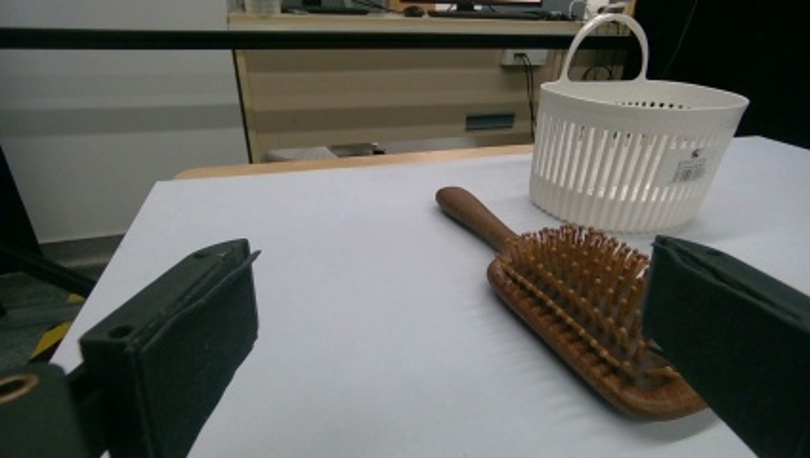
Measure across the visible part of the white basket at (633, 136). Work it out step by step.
Real size ≈ 14.9 cm
Opposite edges: (541, 91), (714, 177)
Size in the image = √((714 − 541)² + (177 − 91)²) = 193 px
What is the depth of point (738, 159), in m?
0.51
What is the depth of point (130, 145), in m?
1.24
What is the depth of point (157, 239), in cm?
30.7
